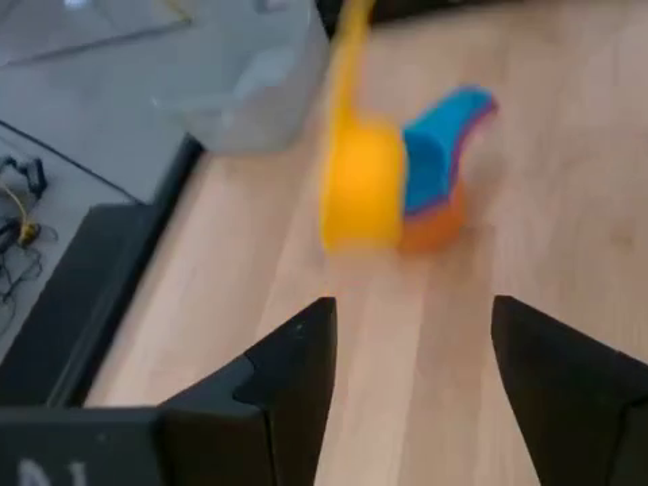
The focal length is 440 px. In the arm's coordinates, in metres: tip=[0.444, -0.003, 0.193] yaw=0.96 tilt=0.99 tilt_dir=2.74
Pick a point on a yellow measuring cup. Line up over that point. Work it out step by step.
Yellow measuring cup: at (365, 164)
Going straight down, the gripper lands at: (495, 455)
Error right in the image ≈ -0.024 m
Error up in the image ≈ 0.090 m
Image right, in the arm's axes = (cos(yaw), sin(yaw)) = (cos(0.96), sin(0.96)) = (0.574, 0.819)
Image up, in the arm's axes = (-sin(yaw), cos(yaw)) = (-0.819, 0.574)
Move = error right * image right + error up * image up = -0.024 * (0.574, 0.819) + 0.090 * (-0.819, 0.574) = (-0.087, 0.032) m
New position = tip + move = (0.444, -0.003) + (-0.087, 0.032) = (0.357, 0.029) m
Length of the move = sqrt((-0.087)^2 + 0.032^2) = 0.093 m
Lined up to begin with (within 0.02 m)? 0.093 >= 0.02, so no
